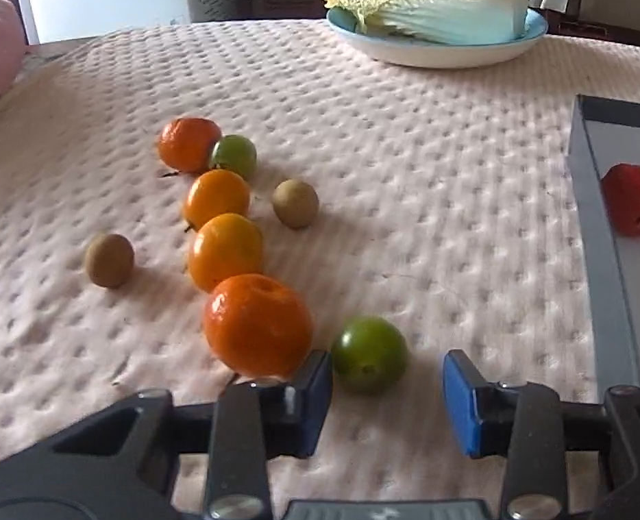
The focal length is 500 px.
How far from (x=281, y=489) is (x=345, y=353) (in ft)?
0.166

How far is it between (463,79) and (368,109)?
91 millimetres

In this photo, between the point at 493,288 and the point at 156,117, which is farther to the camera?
the point at 156,117

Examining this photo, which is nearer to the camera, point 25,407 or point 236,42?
point 25,407

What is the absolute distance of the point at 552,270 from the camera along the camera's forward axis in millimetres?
210

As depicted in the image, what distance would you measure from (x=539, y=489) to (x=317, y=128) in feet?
0.971

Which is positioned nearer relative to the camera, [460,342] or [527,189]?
[460,342]

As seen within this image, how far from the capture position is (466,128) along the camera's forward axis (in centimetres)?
31.5

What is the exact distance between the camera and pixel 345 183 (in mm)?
275

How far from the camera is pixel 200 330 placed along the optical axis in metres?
0.207

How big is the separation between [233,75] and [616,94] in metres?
0.321

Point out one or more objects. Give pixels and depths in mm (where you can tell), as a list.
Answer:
- grey box [605, 255]
- cloth [447, 173]: 274 mm
- plate [434, 48]: 347 mm

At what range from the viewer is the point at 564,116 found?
317mm

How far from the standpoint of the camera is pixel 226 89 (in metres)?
0.391

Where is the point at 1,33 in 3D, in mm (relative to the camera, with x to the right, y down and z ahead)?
(-335, -221, 407)

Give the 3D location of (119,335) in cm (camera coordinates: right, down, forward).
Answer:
(-8.8, 3.3, 20.8)

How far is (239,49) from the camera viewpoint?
46.5 cm

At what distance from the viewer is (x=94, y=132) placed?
359 mm
